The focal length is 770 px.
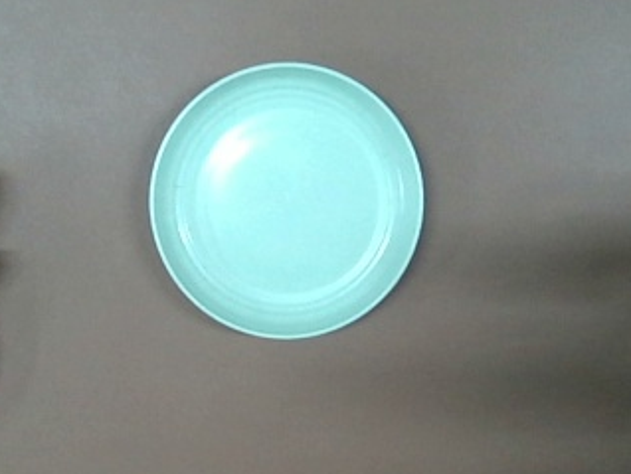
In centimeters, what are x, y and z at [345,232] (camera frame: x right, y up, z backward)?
(2.2, 0.2, -58.3)

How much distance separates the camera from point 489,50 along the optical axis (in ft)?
1.916

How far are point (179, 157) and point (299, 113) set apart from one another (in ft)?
0.306

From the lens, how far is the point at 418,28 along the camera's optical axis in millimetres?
580

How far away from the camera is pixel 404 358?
1.975 feet

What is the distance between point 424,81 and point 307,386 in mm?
245

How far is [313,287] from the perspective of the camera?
1.919 feet

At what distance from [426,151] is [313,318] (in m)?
0.150

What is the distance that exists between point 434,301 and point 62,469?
330mm

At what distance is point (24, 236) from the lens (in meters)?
0.581

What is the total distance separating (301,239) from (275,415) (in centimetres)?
14.3

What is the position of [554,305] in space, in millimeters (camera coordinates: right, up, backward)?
(185, -54, -604)

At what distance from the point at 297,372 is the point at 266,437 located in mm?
61

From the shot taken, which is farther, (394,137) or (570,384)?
(570,384)

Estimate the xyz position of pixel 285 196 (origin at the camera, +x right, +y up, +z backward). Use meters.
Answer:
(-0.023, 0.029, -0.580)

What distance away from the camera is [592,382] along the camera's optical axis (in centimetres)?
61.1

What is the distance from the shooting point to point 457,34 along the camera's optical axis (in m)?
0.582

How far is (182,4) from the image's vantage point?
570 millimetres

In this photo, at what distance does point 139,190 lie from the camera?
0.581 meters
